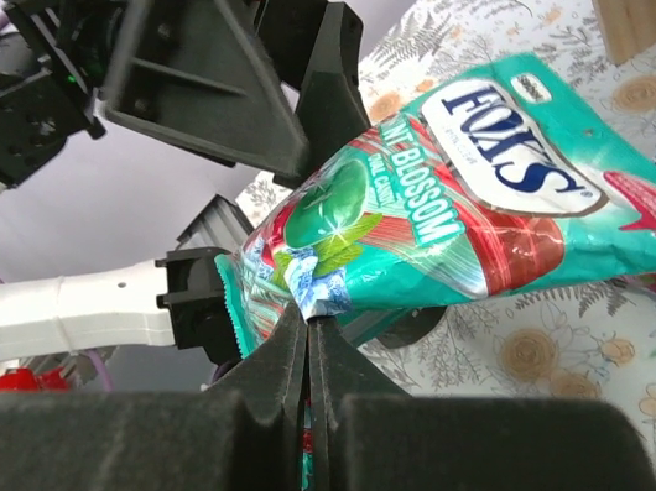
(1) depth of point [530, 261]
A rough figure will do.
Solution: roughly 11 cm
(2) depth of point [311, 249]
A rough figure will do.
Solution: roughly 14 cm
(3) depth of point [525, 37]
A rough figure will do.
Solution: roughly 52 cm
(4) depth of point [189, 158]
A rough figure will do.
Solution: roughly 69 cm
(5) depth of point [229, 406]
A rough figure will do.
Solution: roughly 3 cm
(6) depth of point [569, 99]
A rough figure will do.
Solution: roughly 13 cm
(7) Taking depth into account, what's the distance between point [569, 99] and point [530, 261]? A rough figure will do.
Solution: roughly 5 cm
